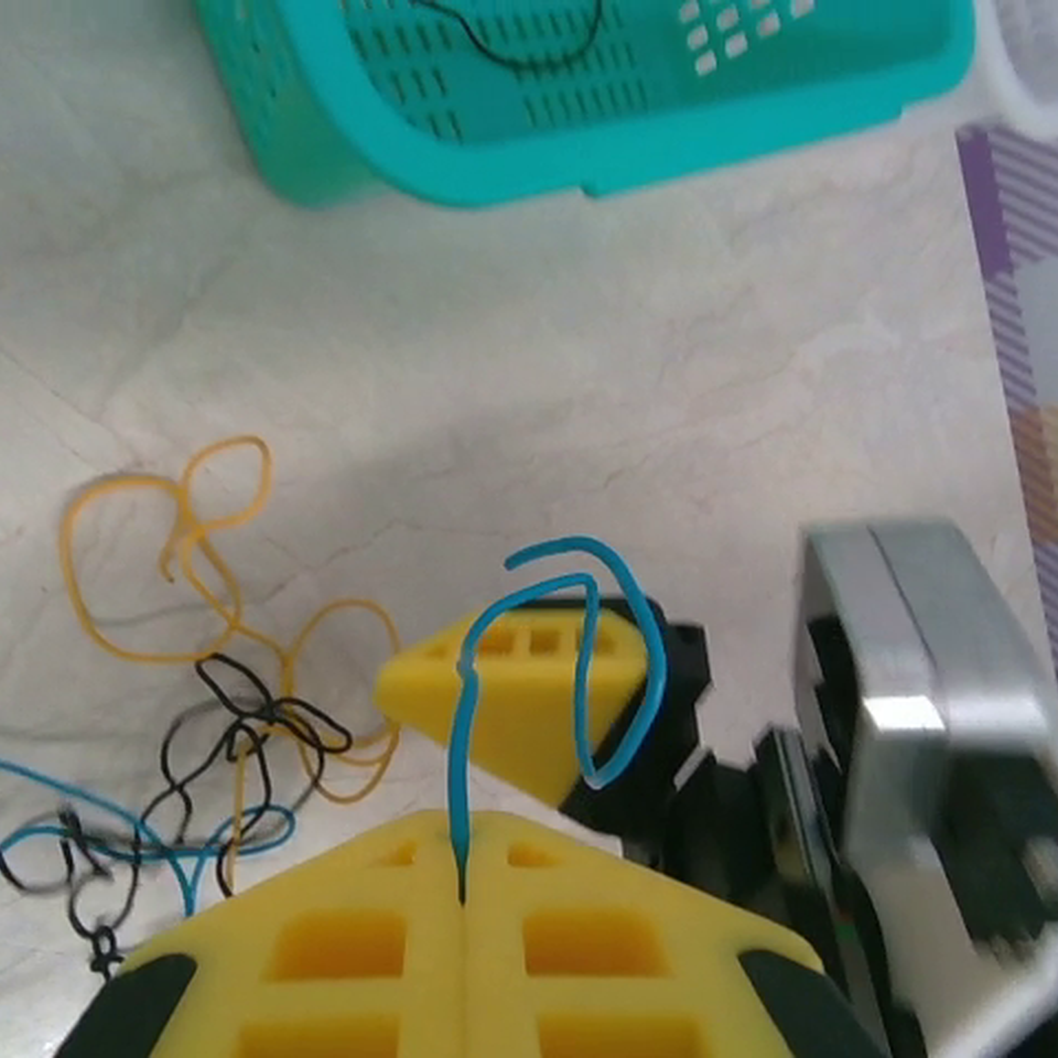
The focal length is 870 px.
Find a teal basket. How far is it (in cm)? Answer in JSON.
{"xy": [364, 98], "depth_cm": 16.8}
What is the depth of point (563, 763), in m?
0.214
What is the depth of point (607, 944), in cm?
7.2
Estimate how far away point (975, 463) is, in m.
0.470
